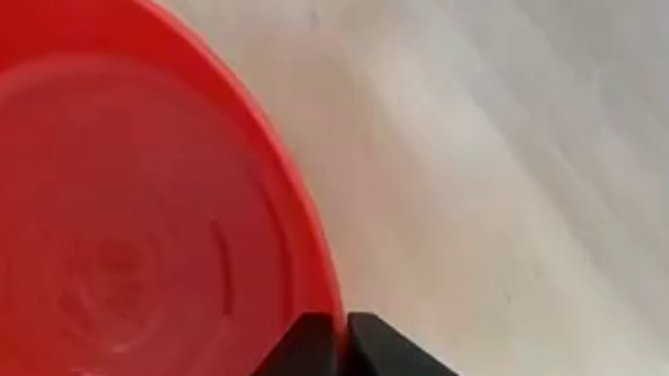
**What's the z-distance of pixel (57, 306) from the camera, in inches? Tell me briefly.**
Estimated at 6.4 in.

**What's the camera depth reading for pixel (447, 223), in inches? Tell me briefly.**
The camera is 5.9 in from pixel (447, 223).

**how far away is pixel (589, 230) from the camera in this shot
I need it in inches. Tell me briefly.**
Roughly 5.7 in from the viewpoint.

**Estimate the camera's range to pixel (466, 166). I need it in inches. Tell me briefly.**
About 5.8 in from the camera.

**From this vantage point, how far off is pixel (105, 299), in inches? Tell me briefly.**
It's roughly 6.4 in from the lens.

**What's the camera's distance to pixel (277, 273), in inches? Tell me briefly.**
Maybe 5.8 in.

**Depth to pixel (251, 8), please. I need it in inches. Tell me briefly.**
Depth: 6.1 in.

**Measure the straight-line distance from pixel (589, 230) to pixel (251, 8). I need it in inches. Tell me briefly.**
Roughly 3.1 in in a straight line.

